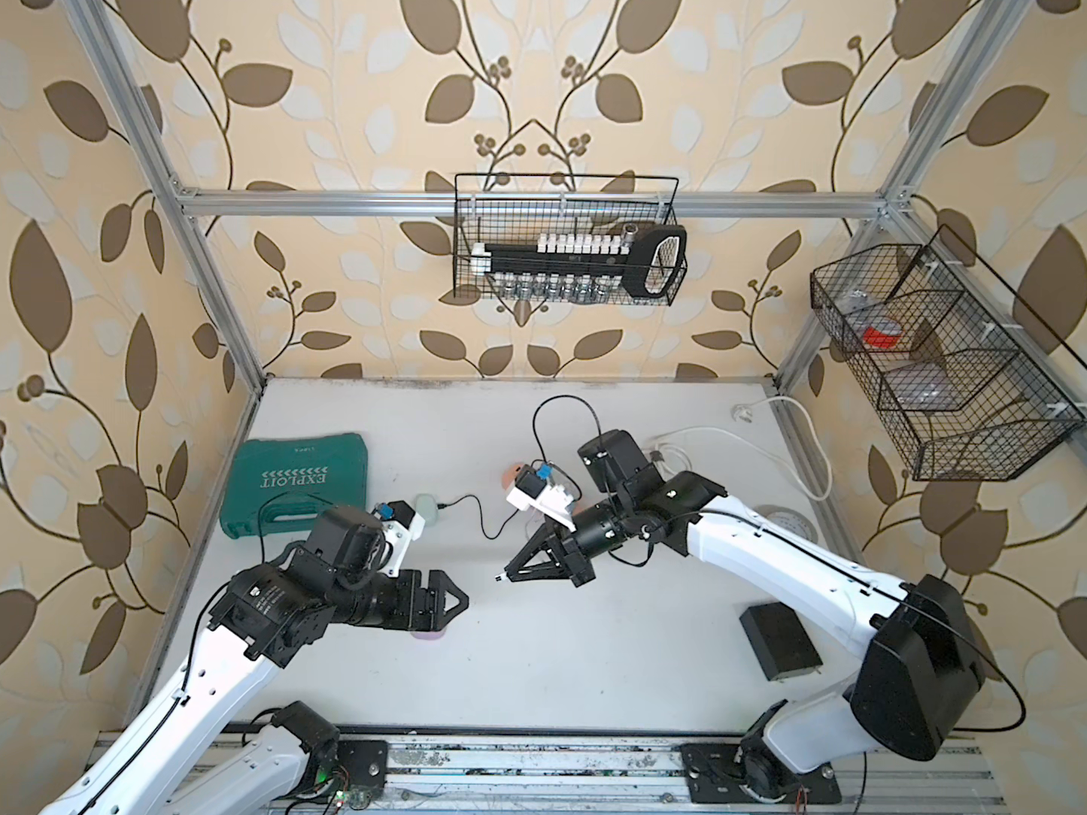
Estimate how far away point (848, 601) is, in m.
0.457
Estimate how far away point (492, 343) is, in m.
1.187
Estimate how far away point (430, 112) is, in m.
0.839
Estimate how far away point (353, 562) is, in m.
0.555
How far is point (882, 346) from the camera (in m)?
0.837
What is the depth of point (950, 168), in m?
0.838
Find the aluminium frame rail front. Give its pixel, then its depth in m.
(264, 801), 0.595 m
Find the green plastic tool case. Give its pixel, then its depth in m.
(268, 488), 0.995 m
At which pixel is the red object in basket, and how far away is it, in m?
(881, 334), 0.811 m
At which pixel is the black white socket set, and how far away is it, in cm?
(645, 260), 84.5 cm
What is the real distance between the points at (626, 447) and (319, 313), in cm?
75.5
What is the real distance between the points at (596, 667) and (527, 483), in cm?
36.9
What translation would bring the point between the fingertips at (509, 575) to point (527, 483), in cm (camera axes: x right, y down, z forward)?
2.0, -12.1, -4.5
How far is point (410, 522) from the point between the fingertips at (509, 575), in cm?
14.6
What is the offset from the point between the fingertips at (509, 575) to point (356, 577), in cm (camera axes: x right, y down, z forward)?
-16.2, -3.5, -14.5
